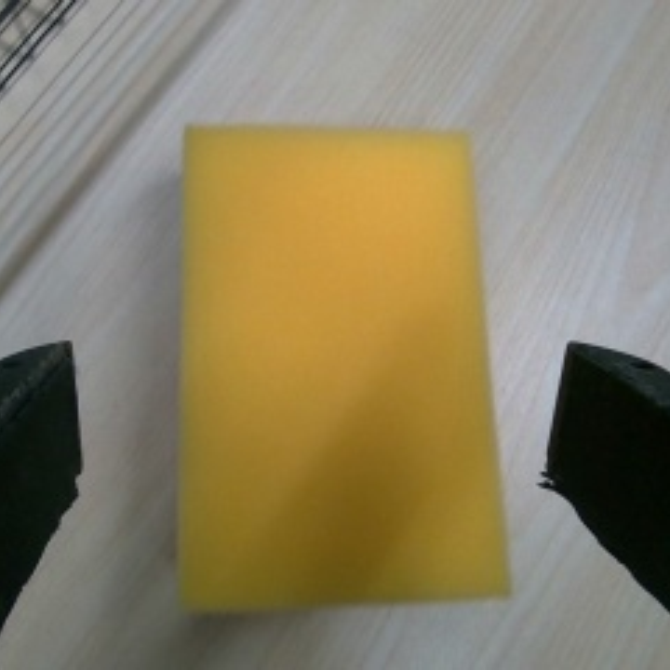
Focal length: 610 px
The sponge — how long is it?
A) 10 cm
B) 7 cm
A) 10 cm
Determine the physical width of the sponge.
A) 3 cm
B) 1 cm
C) 14 cm
D) 7 cm
D) 7 cm
How far does the camera sit from the sponge?
A) 13 cm
B) 25 cm
A) 13 cm
